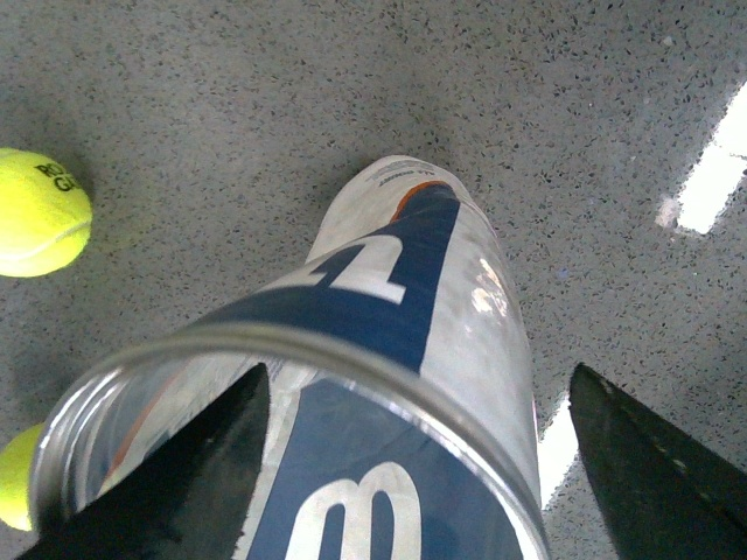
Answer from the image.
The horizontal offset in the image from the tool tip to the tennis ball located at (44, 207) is 7.0 inches left.
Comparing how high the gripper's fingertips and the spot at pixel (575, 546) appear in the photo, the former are higher.
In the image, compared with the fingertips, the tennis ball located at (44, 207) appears higher.
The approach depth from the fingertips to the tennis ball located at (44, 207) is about 5.8 inches.
